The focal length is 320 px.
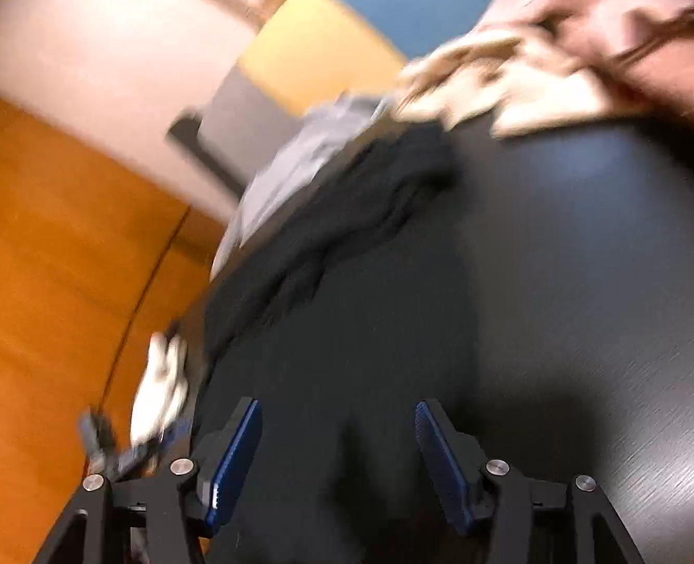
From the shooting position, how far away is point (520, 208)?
0.149m

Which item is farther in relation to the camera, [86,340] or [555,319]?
[86,340]

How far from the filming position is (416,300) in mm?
158

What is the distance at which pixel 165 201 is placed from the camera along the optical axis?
142.8cm

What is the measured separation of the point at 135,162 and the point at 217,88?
32.02 inches

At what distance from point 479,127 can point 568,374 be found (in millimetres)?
179

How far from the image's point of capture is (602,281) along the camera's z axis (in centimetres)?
10.5

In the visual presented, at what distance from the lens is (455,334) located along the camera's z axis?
14.0cm

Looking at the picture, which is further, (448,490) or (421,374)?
(421,374)

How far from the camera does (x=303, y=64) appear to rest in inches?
31.36

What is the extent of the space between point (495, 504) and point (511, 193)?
0.504ft

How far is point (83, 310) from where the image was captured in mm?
944

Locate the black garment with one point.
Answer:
(337, 245)

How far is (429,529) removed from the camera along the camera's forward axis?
9.7 cm

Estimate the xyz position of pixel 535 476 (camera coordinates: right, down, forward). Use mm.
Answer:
(71, 68, 86)

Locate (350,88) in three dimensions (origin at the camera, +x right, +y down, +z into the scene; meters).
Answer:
(0.013, -0.539, 0.773)

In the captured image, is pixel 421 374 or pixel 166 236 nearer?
pixel 421 374
